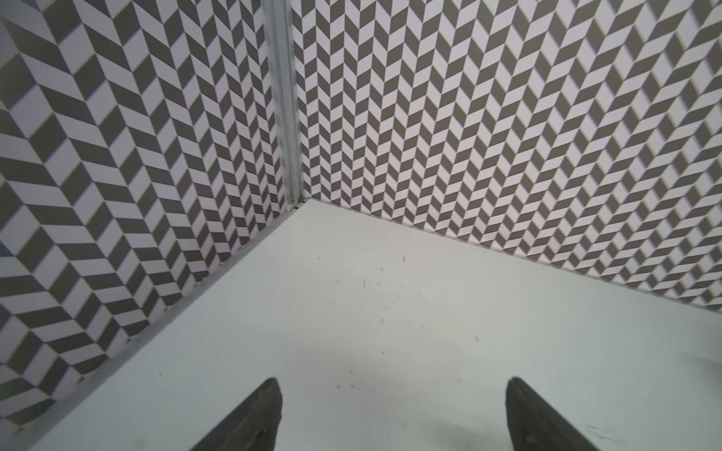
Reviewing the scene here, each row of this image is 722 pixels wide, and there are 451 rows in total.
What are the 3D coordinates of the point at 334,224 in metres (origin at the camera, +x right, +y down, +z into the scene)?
(-0.097, -0.033, 0.494)

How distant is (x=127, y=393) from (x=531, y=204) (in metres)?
0.601

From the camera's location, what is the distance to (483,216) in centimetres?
49.8

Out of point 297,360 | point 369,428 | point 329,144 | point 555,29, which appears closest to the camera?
point 369,428

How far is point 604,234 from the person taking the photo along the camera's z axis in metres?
0.458

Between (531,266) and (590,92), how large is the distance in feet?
0.930

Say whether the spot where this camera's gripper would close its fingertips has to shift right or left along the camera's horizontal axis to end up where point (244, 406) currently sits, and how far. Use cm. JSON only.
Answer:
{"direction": "left", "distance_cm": 4.0}

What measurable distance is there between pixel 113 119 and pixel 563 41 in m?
0.540

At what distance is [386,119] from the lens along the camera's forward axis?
1.467 ft

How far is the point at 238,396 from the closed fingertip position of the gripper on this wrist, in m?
0.238

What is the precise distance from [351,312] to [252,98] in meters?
0.369

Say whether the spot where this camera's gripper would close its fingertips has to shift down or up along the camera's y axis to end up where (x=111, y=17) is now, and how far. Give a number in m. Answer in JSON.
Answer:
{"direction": "up", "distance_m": 0.248}

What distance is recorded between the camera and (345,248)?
1.473 feet

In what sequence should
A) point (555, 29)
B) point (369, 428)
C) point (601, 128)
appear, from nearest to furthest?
1. point (369, 428)
2. point (555, 29)
3. point (601, 128)

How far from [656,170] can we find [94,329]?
786mm

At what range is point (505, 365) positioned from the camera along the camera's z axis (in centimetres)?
32.4

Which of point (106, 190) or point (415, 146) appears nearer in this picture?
point (106, 190)

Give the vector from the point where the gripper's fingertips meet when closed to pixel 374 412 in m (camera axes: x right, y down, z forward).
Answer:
(-0.010, 0.113, 0.168)

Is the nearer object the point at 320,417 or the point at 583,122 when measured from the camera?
the point at 320,417

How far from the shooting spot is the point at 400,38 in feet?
1.256

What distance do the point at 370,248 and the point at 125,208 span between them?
1.069 ft

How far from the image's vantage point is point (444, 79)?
1.295ft

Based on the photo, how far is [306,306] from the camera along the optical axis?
34.8 centimetres

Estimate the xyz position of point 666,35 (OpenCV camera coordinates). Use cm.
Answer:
(35.1, -24.6, 31.5)

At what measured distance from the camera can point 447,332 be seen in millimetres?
349

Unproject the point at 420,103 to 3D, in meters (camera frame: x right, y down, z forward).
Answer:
(0.061, -0.219, 0.420)
